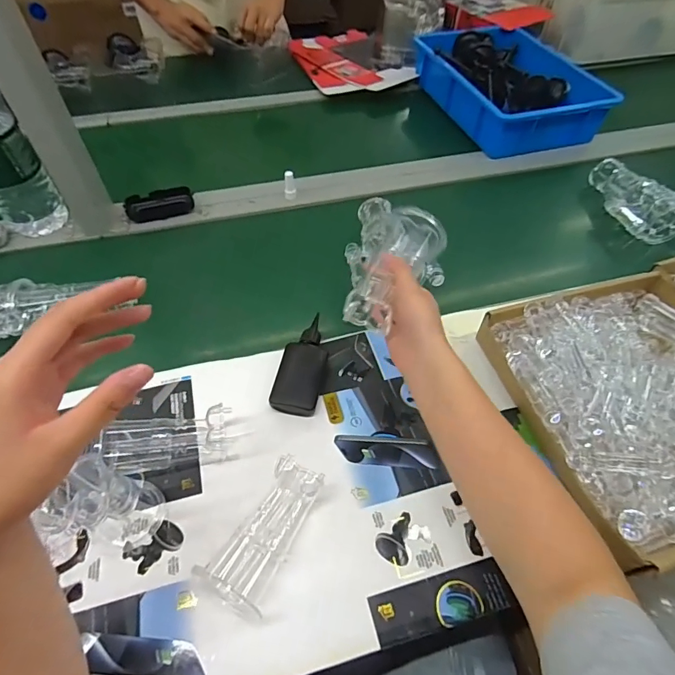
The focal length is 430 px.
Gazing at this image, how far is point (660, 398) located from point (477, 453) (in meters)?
0.25

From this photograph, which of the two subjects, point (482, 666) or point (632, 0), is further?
point (632, 0)

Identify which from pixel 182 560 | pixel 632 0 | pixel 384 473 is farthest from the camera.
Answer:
pixel 632 0

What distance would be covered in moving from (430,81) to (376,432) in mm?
876

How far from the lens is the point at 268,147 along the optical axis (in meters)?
1.23

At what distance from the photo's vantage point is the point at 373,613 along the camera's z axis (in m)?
0.39

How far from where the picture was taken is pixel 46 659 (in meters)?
0.27

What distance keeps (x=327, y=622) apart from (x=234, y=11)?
132.7 centimetres

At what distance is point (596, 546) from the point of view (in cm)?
33.0

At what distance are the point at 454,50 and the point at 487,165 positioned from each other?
1.161ft

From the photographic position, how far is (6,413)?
0.682 ft

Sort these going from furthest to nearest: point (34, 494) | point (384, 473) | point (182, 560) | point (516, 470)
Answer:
point (384, 473), point (182, 560), point (516, 470), point (34, 494)

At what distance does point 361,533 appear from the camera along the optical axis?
1.414 ft

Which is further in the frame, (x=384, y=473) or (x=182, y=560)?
(x=384, y=473)

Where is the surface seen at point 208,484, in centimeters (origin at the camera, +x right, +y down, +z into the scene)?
(-13.9, 15.8, 45.7)

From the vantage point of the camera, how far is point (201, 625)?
38.3 cm

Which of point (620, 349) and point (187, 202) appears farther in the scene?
point (187, 202)

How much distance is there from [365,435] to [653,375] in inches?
13.05

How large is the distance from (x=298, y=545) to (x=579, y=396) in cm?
33.0

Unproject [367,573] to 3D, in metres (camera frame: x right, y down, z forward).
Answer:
(0.029, 0.227, 0.409)

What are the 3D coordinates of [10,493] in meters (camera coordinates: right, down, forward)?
(-0.161, 0.077, 0.209)

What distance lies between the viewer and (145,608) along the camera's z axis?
0.39 metres

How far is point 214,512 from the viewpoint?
442mm
